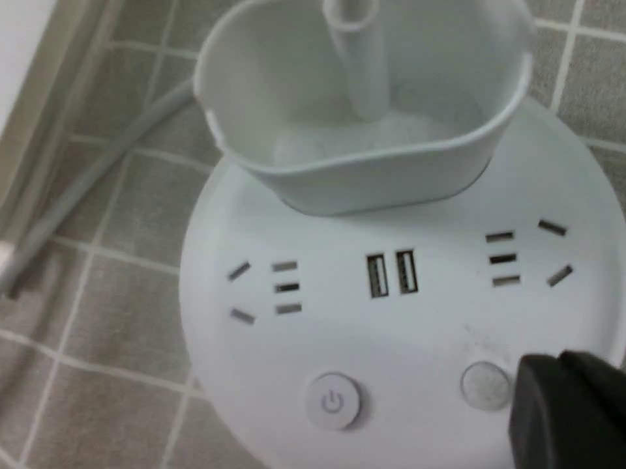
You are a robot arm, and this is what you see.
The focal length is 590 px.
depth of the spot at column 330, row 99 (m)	0.180
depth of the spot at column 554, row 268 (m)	0.162
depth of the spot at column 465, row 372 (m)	0.161
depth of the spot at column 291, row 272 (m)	0.175
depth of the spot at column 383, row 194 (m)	0.156
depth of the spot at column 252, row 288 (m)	0.176
